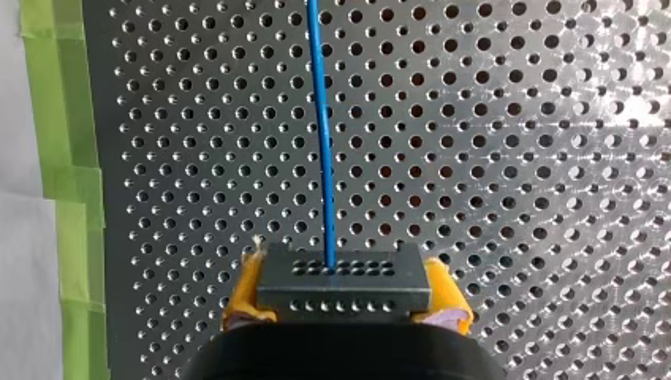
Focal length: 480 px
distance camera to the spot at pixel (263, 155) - 13.2 inches
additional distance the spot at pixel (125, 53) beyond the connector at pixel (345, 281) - 9.1 inches
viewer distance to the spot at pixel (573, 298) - 12.5 inches
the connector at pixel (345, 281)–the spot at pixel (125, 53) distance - 11.9 inches
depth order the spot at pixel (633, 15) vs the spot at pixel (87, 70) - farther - the spot at pixel (87, 70)
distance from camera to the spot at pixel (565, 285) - 12.5 inches
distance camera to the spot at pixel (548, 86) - 11.7 inches
